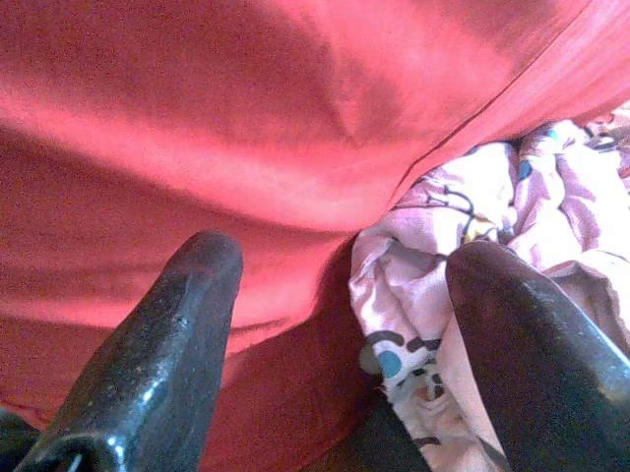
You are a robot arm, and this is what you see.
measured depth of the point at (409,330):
14.2 inches.
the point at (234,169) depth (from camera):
5.1 inches.
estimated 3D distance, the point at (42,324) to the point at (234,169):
4.0 inches.
